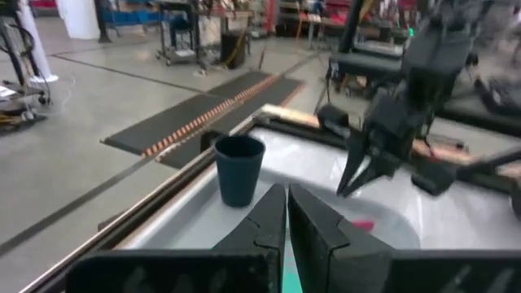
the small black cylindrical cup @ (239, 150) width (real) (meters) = 0.066
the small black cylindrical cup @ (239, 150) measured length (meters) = 0.120
